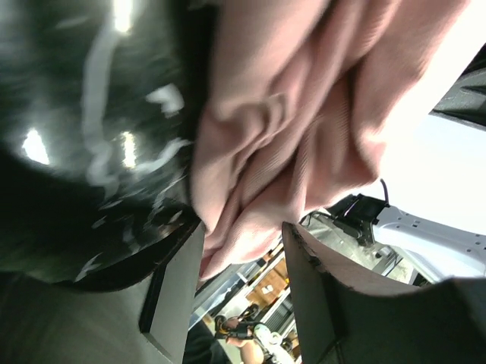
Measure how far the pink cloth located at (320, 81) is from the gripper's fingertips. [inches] About 3.7 inches
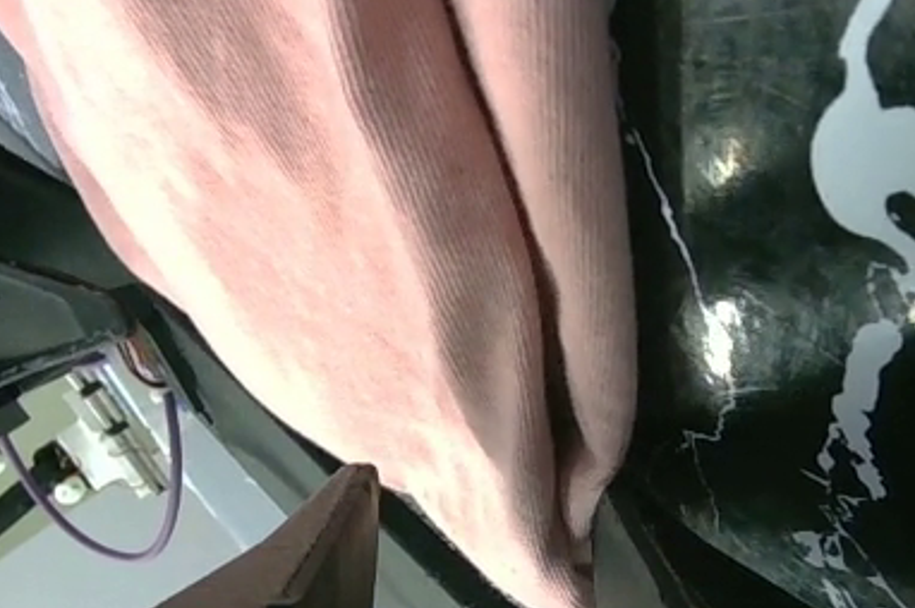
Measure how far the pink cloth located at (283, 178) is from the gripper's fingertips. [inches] About 2.2 inches
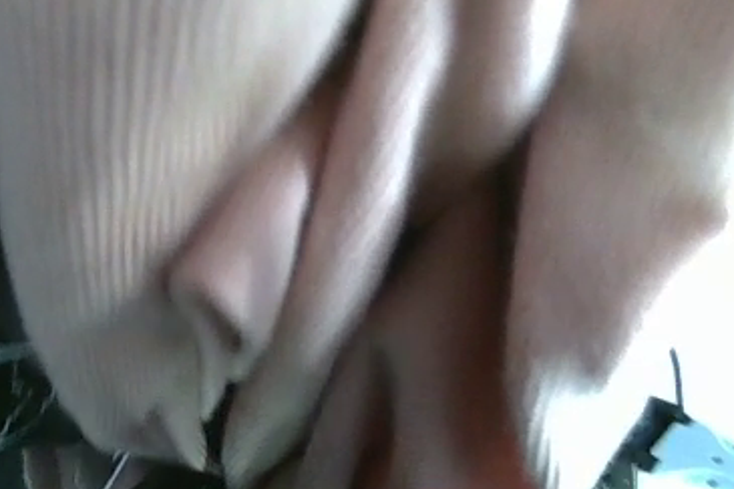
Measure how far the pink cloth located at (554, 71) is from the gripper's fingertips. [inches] About 4.0 inches
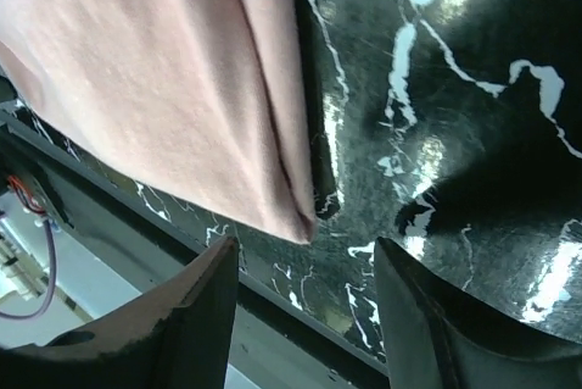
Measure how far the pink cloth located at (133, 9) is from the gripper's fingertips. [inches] About 3.4 inches
